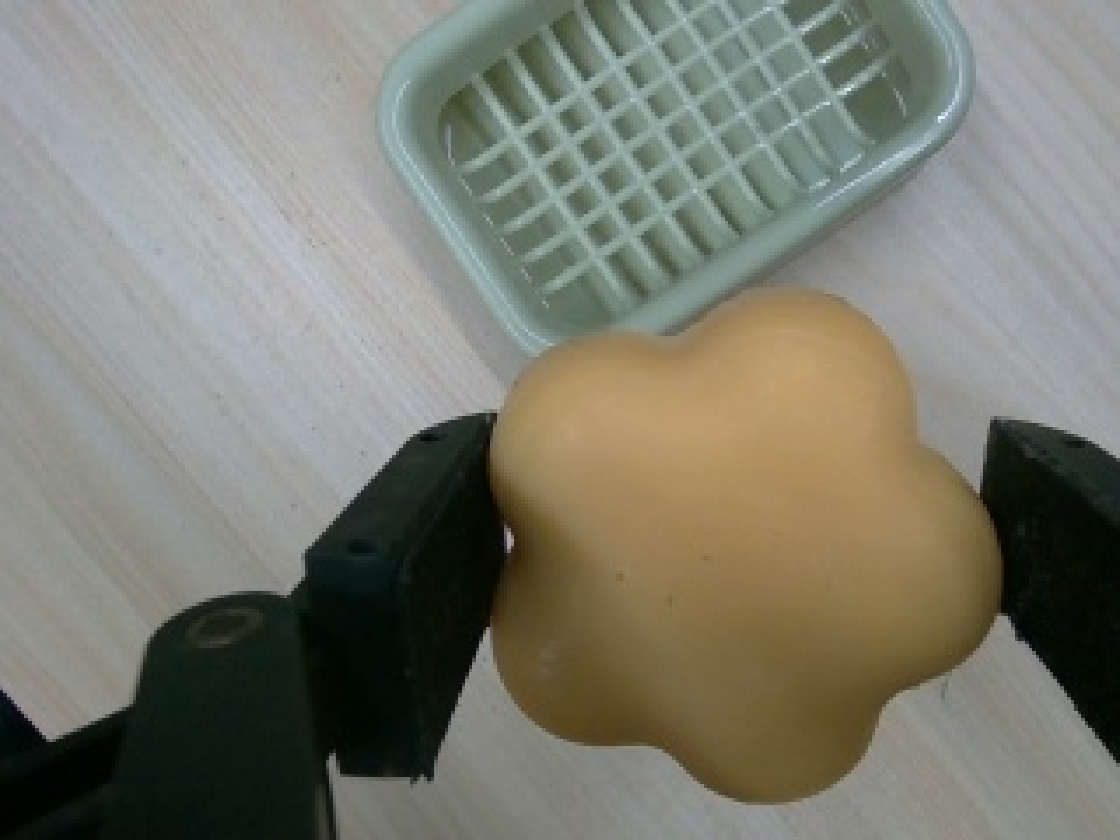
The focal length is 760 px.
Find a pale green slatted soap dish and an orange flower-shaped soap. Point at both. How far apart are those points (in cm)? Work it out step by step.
Pale green slatted soap dish: pixel (635, 141), depth ≈ 18.4 cm
Orange flower-shaped soap: pixel (750, 582), depth ≈ 7.6 cm
Difference across the image ≈ 8.5 cm
Depth difference = 18.4 − 7.6 = 10.8 cm
Straight-line distance = √(difference across the image² + depth difference²) = √(8.5² + 10.8²) = 13.7 cm
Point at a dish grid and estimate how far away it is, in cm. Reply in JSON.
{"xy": [673, 113], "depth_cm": 18.4}
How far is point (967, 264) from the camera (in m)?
0.201
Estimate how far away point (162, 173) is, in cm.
20.0
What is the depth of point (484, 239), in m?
0.172
